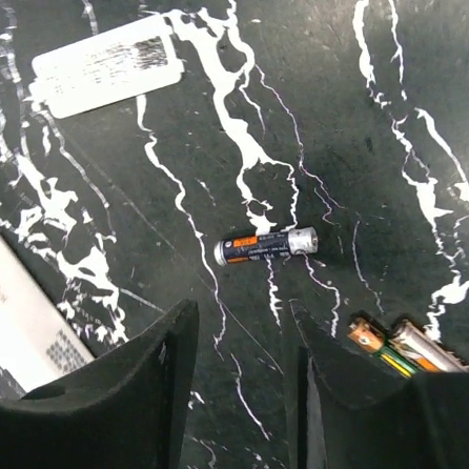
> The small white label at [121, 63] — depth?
approx. 172 millimeters
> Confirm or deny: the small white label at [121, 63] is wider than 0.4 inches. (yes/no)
yes
